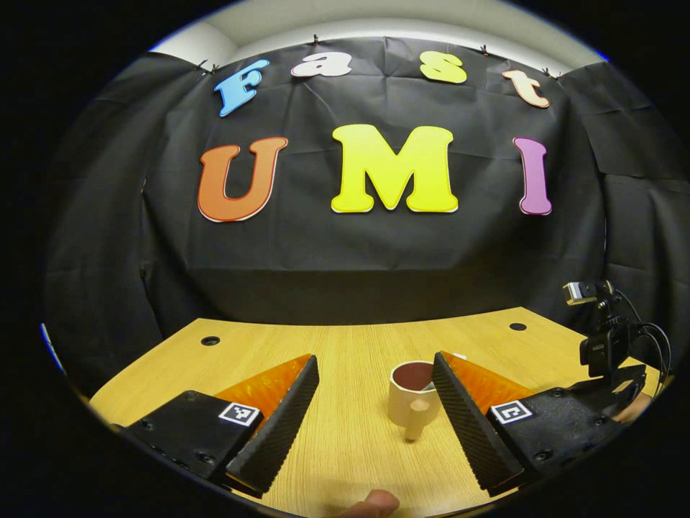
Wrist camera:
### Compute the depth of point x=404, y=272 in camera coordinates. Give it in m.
0.544 m

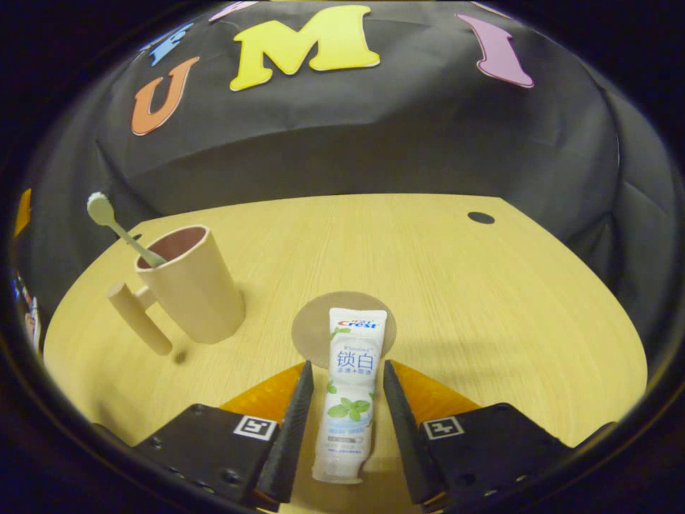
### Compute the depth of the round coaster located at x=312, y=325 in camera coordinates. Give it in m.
0.203 m

